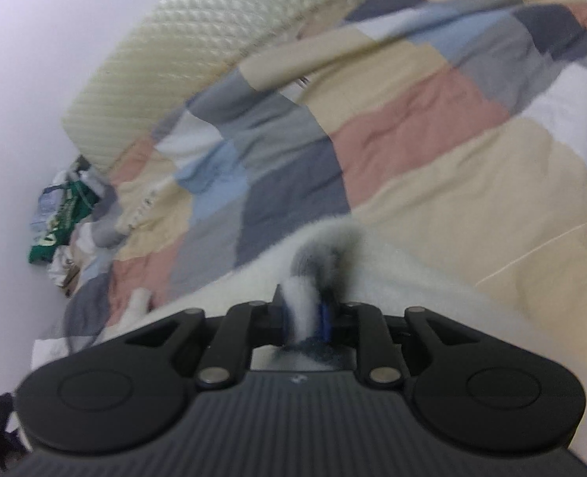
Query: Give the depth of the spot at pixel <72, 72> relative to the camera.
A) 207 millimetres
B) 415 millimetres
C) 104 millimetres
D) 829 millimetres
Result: D
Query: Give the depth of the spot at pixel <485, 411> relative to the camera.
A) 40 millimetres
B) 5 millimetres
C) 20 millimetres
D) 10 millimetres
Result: A
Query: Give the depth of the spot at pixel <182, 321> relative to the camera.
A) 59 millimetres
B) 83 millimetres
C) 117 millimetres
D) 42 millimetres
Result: B
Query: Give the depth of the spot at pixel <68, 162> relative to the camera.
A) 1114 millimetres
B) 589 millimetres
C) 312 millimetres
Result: A
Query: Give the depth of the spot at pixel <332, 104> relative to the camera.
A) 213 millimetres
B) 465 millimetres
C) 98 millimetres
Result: B
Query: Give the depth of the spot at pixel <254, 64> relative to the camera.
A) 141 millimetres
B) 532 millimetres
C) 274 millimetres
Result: B
